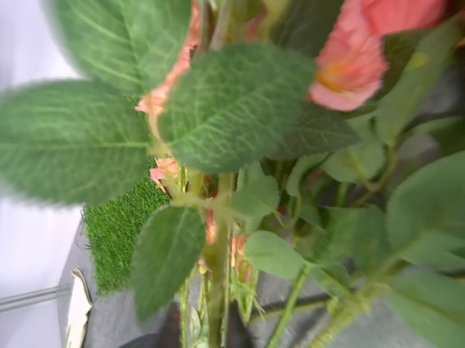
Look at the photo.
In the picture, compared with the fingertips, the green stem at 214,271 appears higher.
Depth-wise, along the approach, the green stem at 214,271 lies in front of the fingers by 13 millimetres.
